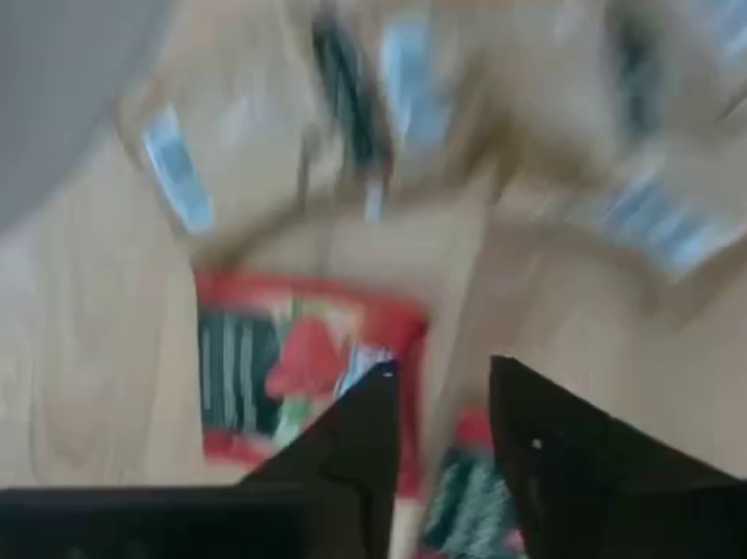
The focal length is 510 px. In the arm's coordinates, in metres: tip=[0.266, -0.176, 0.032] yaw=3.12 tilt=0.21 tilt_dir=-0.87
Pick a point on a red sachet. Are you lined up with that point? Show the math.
Red sachet: at (294, 364)
Where the gripper would land: (447, 323)
Gap right in the picture ≈ -0.048 m
Gap up in the picture ≈ -0.016 m
Picture right, in the arm's axes = (cos(yaw), sin(yaw)) = (cos(3.12), sin(3.12)) = (-1.000, 0.022)
Picture up, in the arm's axes = (-sin(yaw), cos(yaw)) = (-0.022, -1.000)
Move = gap right · picture right + gap up · picture up = -0.048 · (-1.000, 0.022) + (-0.016) · (-0.022, -1.000) = (0.048, 0.015) m
Goal = tip + move = (0.266, -0.176) + (0.048, 0.015) = (0.314, -0.161) m
Distance to move = √(0.048² + 0.015²) = 0.050 m
Lined up (within 0.02 m)? 0.050 ≥ 0.02, so no
